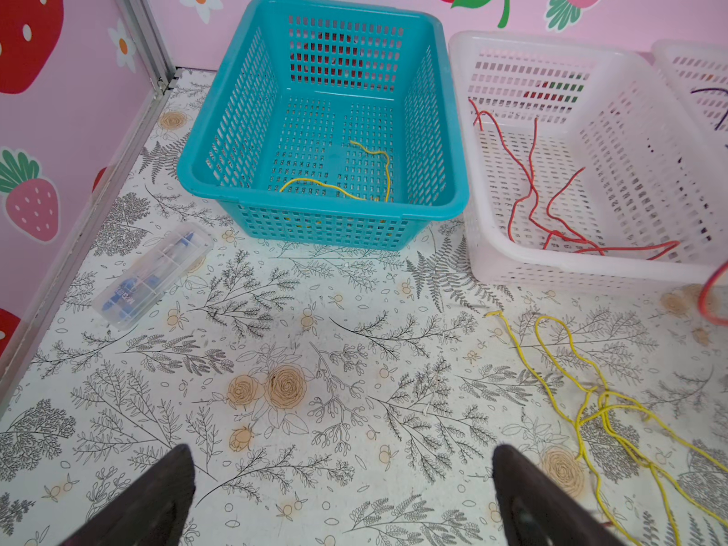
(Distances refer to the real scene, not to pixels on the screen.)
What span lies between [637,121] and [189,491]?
0.573 metres

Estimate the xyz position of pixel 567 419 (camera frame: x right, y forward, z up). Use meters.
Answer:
(0.194, 0.300, -0.132)

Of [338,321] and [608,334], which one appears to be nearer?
[338,321]

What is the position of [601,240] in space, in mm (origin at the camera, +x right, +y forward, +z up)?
(301, 413, 38)

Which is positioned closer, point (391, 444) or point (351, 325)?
point (391, 444)

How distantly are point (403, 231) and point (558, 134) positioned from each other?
0.368 meters

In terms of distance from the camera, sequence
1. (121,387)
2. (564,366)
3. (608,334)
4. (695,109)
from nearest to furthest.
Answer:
(121,387)
(564,366)
(608,334)
(695,109)

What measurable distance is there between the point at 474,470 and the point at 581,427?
4.60 inches

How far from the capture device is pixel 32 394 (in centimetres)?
25.4

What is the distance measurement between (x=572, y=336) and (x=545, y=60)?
13.98 inches

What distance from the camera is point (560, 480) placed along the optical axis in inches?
10.82

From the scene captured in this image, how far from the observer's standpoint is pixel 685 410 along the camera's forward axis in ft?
1.052

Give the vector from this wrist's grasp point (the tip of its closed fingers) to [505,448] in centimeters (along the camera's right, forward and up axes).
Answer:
(4.5, -0.9, 1.1)

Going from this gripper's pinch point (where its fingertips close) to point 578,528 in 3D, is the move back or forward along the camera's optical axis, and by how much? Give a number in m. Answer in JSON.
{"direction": "back", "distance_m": 0.034}

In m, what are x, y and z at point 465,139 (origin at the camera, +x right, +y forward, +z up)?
(0.100, 0.320, 0.125)

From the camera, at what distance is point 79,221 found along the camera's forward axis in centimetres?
39.1

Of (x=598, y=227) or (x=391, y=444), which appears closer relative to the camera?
(x=391, y=444)

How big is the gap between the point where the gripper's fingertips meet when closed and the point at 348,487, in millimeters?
198

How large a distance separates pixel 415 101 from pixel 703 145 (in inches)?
12.52

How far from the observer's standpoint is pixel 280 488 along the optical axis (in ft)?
0.805

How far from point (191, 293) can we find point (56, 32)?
0.341 meters

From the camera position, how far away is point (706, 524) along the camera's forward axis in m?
0.273

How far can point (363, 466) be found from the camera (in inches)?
10.28

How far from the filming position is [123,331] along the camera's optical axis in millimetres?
290

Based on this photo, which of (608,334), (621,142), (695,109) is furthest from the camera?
(621,142)

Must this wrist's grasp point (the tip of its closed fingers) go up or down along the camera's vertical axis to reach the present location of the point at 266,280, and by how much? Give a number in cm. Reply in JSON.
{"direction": "up", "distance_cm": 4.7}

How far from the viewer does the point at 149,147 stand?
1.361 feet
